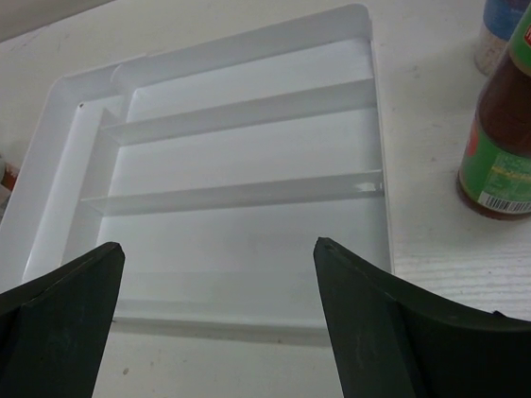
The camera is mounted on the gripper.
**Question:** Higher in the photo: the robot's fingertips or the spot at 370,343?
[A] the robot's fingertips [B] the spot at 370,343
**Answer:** [A]

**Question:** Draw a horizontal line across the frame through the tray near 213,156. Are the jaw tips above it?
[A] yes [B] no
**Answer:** [B]

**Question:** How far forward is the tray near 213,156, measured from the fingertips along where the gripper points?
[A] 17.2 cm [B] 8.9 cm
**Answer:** [A]

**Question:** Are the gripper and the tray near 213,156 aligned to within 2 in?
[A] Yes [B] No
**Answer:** [B]

